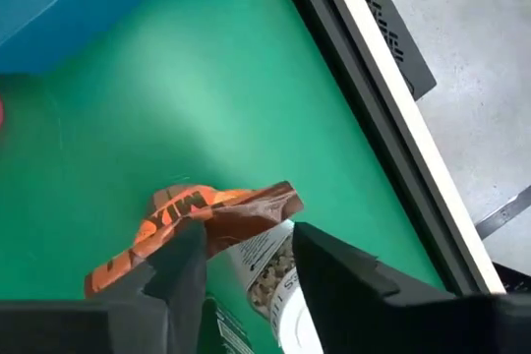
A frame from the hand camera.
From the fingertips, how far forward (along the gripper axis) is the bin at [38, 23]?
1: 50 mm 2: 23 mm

1

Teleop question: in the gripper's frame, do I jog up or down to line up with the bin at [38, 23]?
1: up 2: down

1

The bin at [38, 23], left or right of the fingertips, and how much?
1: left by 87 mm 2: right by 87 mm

1

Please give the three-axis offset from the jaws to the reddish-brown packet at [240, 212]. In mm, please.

Left by 5 mm / up by 10 mm / back by 5 mm

